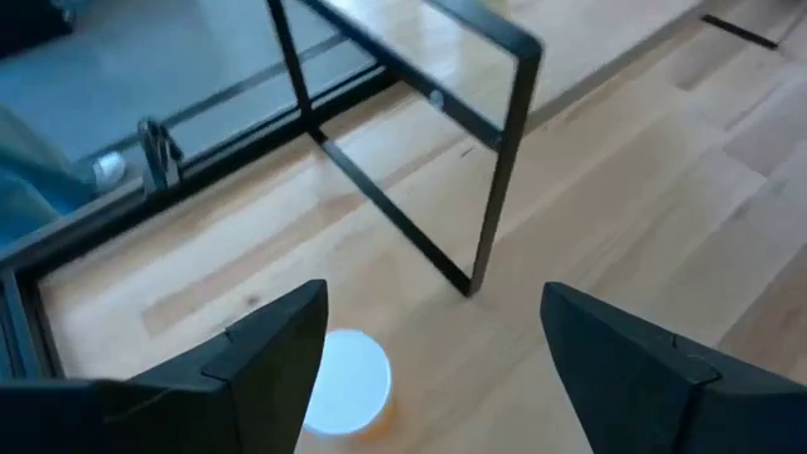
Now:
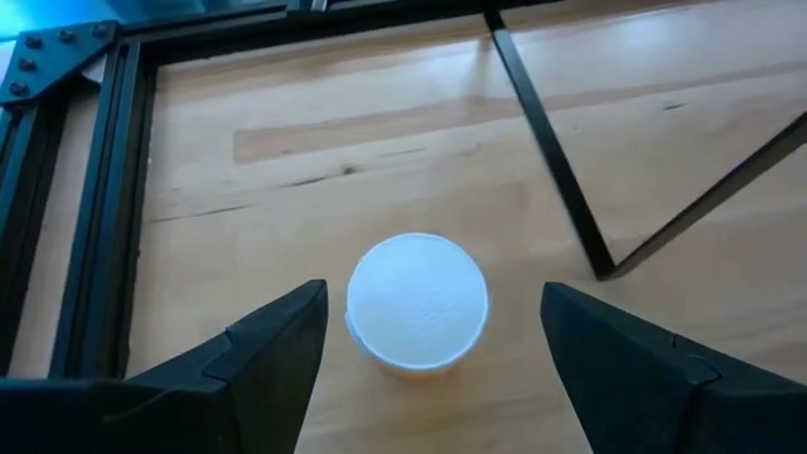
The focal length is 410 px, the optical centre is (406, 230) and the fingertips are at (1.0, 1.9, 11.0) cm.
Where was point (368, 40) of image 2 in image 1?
[226, 188]
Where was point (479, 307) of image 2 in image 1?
[383, 368]
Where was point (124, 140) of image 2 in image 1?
[35, 366]
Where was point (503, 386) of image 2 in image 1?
[433, 412]
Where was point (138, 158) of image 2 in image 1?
[52, 370]
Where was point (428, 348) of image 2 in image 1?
[361, 412]
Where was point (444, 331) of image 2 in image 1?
[367, 392]
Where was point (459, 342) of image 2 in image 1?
[379, 397]
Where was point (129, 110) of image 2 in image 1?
[28, 337]
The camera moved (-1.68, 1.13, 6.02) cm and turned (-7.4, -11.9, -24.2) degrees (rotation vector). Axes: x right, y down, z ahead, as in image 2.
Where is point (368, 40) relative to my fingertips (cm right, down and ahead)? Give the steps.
In image 1: (226, 188)
Lens distortion: small
Corrected for the turn = (226, 188) rotated by (7.4, 11.9, 24.2) degrees = (356, 88)
Disparity in y = 88 − 40 = 48 px
Pixels from centre = 88 − 230 = -142 px
Depth = (focal length × move down − pixels from centre × move ahead) ÷ disparity = (410 × 1.13 − (-142) × 6.02) ÷ 48 = (463.3 − (-854.84)) ÷ 48 = 1318.14 ÷ 48 = 27.5 cm
Right of the camera = (x − centre x) × depth ÷ focal length = (368 − 406) × 27.5 ÷ 410 = -2.5 cm
Down from the camera = (y − centre y) × depth ÷ focal length = (40 − 230) × 27.5 ÷ 410 = -12.7 cm
From the fingertips = (right, down, depth) − fingertips = (-2.5, -12.7, 27.5) − (1.0, 1.9, 11.0) = (-3.5, -14.6, 16.5) cm
Would closing now pinch that exact spot? no
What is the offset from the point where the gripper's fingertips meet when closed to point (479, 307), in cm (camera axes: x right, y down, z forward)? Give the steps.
In image 1: (383, 368)
Lens distortion: small
Corrected for the turn = (383, 368) rotated by (7.4, 11.9, 24.2) degrees = (423, 309)
Disparity in x = 423 − 479 = -56 px
Pixels from centre = 423 − 406 = 17 px
Depth = (focal length × move right − pixels from centre × move ahead) ÷ disparity = (410 × (-1.68) − 17 × 6.02) ÷ (-56) = (-688.8 − 102.34) ÷ (-56) = -791.14 ÷ (-56) = 14.1 cm
Right of the camera = (x − centre x) × depth ÷ focal length = (479 − 406) × 14.1 ÷ 410 = 2.5 cm
Down from the camera = (y − centre y) × depth ÷ focal length = (307 − 230) × 14.1 ÷ 410 = 2.6 cm
From the fingertips = (right, down, depth) − fingertips = (2.5, 2.6, 14.1) − (1.0, 1.9, 11.0) = (1.5, 0.7, 3.1) cm
Would closing now pinch that exact spot? no
